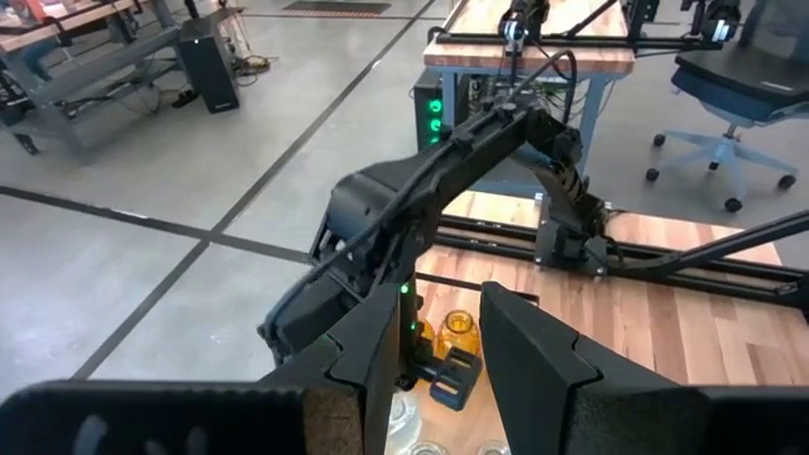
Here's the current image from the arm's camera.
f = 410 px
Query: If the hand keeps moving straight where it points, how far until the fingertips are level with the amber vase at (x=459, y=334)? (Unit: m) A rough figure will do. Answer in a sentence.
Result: The remaining forward travel before the fingers are even with the amber vase at (x=459, y=334) is 0.35 metres.
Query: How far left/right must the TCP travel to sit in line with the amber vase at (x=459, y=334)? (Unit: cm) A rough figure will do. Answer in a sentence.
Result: To be in line with the amber vase at (x=459, y=334), the fingertips should slide 5 centimetres right.
